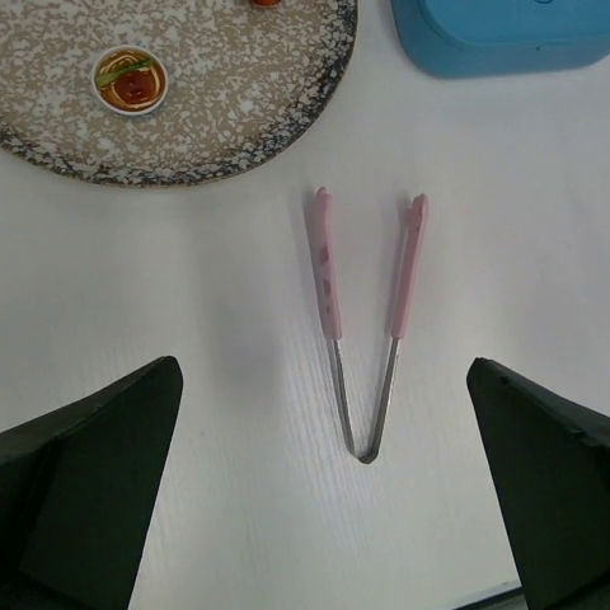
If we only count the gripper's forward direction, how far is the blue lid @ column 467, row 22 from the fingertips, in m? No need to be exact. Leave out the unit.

0.27

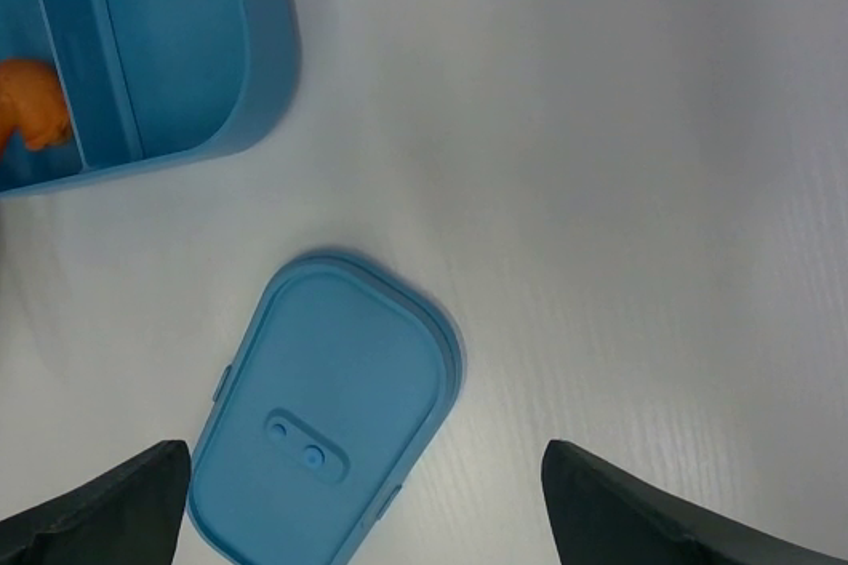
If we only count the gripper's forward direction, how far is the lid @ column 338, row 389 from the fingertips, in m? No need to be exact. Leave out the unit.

0.10

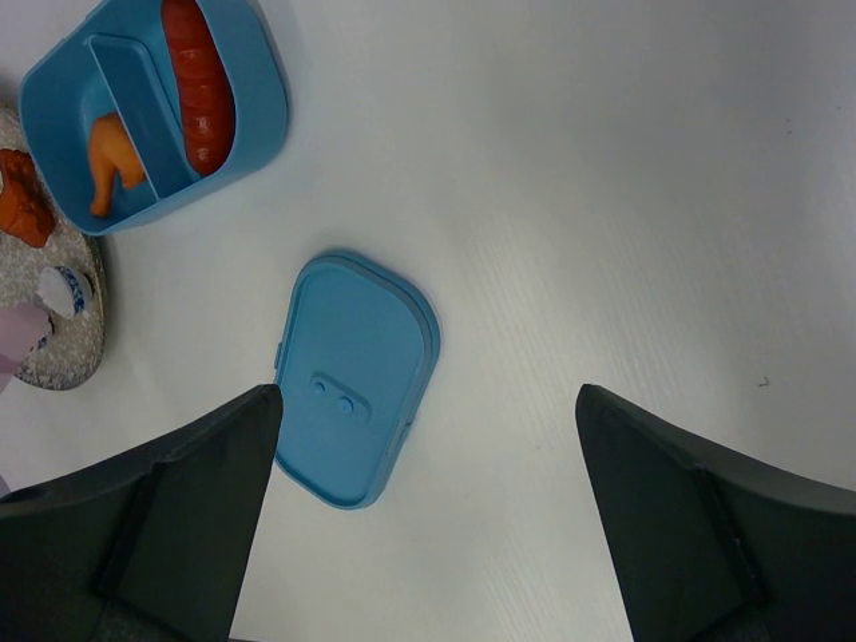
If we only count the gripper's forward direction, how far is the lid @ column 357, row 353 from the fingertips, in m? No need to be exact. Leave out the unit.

0.11

